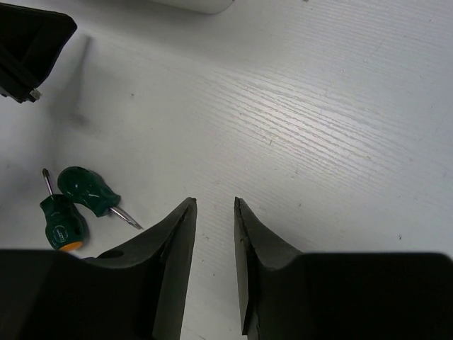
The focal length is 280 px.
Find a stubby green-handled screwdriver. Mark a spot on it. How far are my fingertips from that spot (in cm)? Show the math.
Where the fingertips would meet: at (214, 205), depth ~ 14.9 cm
Stubby green-handled screwdriver: at (81, 184), depth ~ 27.1 cm
Ahead = object depth - fingertip depth = 27.1 - 14.9 = 12.2 cm
Right of the fingertips ~ -13.7 cm
Down from the fingertips ~ -0.6 cm
Straight-line distance = sqrt(ahead**2 + right**2 + down**2) = sqrt(12.2**2 + (-13.7)**2 + (-0.6)**2) = 18.4 cm
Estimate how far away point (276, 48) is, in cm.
24.7
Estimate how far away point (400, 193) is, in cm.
21.9
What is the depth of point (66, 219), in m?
0.282
